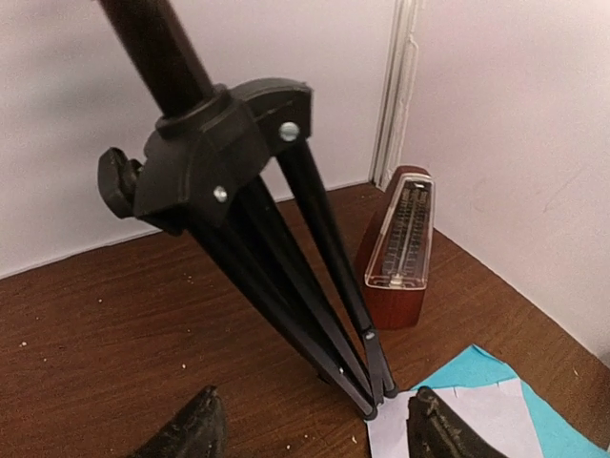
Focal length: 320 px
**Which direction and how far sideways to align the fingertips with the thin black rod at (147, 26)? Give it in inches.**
Close to 1.9in left.

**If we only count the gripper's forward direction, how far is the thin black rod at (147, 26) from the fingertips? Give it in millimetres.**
Approximately 23mm.

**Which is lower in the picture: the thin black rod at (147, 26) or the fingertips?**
The fingertips are lower in the picture.

